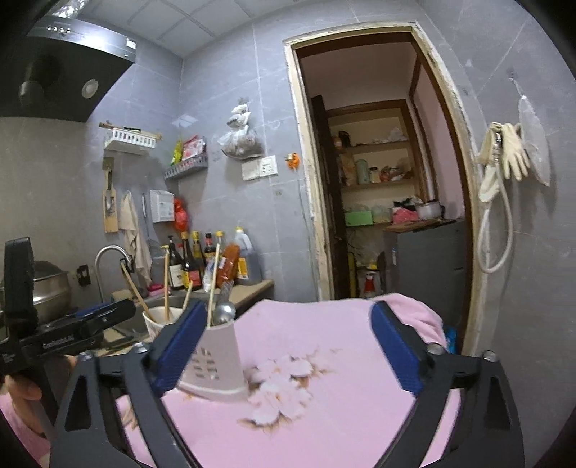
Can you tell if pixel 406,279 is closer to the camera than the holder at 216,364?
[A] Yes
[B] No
B
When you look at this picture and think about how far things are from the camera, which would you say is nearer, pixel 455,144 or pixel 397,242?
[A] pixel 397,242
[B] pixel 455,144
B
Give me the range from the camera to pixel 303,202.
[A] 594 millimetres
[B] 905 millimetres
B
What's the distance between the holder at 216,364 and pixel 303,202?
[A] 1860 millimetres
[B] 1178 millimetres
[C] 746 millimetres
C
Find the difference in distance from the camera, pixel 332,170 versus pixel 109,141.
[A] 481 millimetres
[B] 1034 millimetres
B
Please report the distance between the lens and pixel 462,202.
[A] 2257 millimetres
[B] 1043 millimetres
B
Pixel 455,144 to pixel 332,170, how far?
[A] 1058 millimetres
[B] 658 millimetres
A
